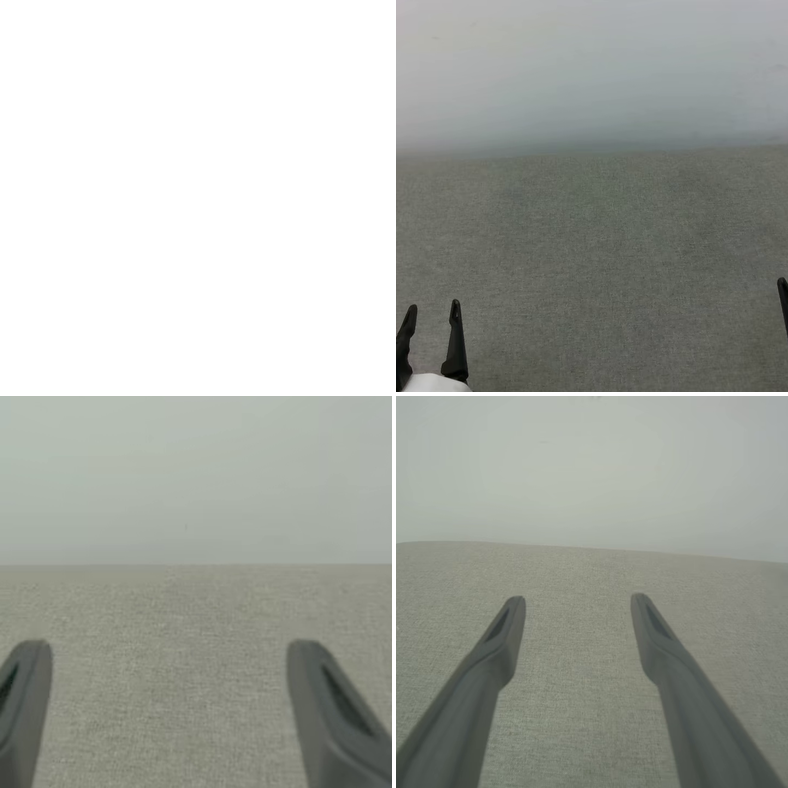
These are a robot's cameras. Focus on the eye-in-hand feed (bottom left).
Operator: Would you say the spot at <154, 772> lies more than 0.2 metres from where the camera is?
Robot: yes
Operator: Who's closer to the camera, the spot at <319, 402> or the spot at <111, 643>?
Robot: the spot at <111, 643>
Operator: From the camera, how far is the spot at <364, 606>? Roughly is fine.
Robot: roughly 0.44 metres
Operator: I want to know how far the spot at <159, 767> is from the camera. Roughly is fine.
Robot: roughly 0.30 metres
